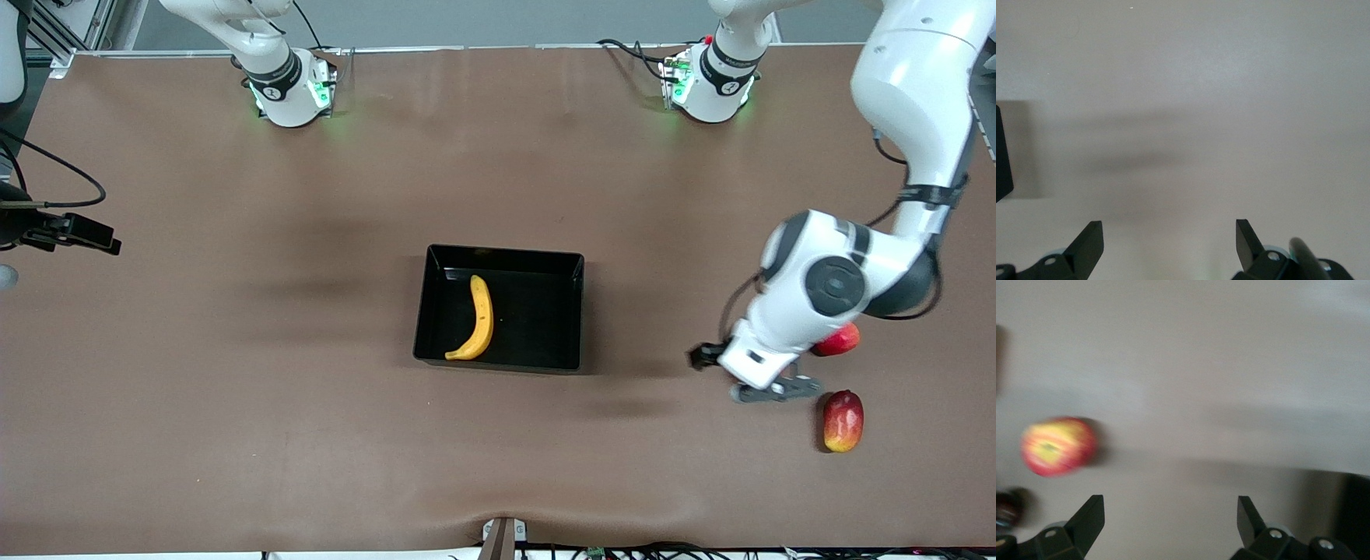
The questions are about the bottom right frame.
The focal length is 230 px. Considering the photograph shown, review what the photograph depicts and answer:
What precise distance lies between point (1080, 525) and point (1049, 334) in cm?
28.4

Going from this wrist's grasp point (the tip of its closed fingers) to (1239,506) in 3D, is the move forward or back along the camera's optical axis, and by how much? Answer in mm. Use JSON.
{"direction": "back", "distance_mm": 20}

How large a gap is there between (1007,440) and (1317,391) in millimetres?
433

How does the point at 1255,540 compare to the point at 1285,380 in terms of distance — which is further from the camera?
the point at 1285,380

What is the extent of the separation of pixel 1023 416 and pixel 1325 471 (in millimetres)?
428

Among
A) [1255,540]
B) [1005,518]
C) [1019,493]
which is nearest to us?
[1255,540]

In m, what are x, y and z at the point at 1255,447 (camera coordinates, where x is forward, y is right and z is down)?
(0.312, 0.098, 0.035)

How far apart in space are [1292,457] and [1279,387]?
0.10 metres

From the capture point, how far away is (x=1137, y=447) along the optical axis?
31.4 centimetres

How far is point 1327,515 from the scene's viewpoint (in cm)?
31.7

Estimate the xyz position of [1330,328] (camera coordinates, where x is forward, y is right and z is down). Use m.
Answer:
(0.299, 0.193, -0.126)

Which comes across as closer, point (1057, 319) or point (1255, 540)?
point (1255, 540)

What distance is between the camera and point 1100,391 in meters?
0.31

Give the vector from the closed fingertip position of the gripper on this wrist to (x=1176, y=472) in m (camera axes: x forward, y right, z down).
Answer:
(0.152, -0.001, 0.008)

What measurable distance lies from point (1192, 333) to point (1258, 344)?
0.09 m

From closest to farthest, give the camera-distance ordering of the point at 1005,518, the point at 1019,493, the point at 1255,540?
the point at 1255,540 < the point at 1005,518 < the point at 1019,493

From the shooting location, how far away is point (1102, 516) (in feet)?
0.49

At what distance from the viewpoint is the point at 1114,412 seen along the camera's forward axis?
0.31m

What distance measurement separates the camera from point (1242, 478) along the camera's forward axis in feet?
1.03

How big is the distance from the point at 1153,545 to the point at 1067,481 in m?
0.15

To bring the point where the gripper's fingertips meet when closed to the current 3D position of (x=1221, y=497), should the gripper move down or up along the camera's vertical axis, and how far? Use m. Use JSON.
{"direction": "down", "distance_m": 0.044}

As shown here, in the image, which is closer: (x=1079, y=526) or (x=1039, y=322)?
(x=1079, y=526)

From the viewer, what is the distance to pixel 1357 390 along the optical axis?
304 millimetres

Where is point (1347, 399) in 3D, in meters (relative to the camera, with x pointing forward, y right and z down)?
(0.305, 0.221, -0.032)

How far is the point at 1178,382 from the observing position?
306 millimetres

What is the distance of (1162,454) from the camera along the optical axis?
31.4cm

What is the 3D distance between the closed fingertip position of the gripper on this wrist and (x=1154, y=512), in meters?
0.17
